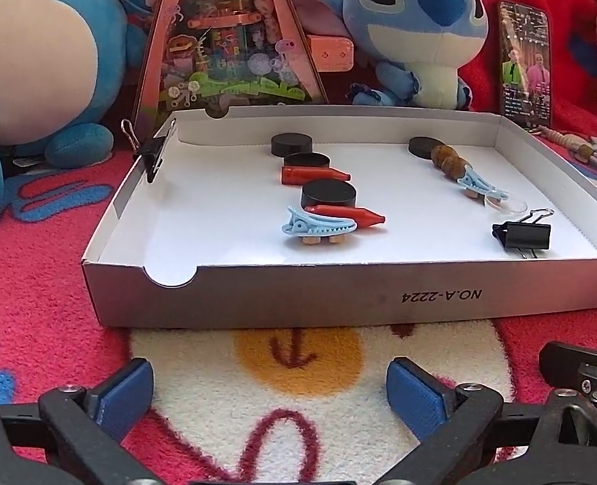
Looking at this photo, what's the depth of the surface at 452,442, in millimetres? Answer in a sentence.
The surface at 452,442 appears at a camera distance of 73mm.

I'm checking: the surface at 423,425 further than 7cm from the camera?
Yes.

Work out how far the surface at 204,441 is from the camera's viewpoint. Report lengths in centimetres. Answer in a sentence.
The estimated depth of the surface at 204,441 from the camera is 13.3cm.

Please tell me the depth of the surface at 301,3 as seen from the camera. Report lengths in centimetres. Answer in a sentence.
Seen from the camera, the surface at 301,3 lies at a depth of 38.9cm.

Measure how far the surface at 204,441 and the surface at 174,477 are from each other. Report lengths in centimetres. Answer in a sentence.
Between the surface at 204,441 and the surface at 174,477, the distance is 1.7cm.

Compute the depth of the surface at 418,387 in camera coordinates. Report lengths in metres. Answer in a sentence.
From the lens, the surface at 418,387 is about 0.119m away.

